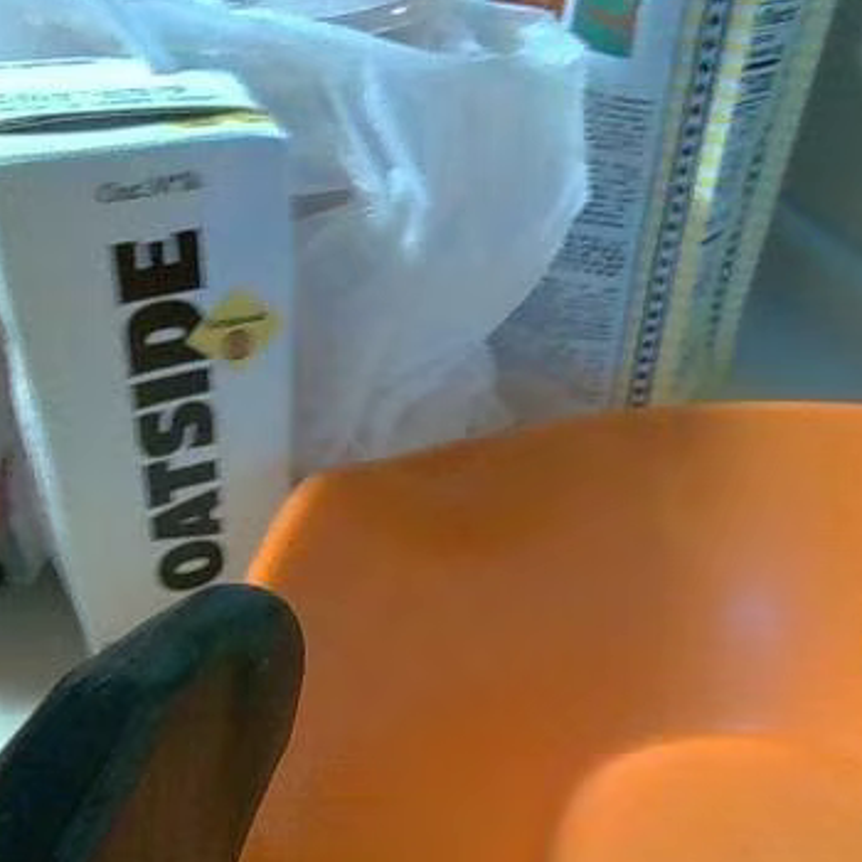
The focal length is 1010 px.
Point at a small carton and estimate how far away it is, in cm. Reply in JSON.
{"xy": [124, 188], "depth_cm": 14.1}
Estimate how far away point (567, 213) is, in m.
0.191
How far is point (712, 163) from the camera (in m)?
0.219
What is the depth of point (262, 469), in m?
0.192
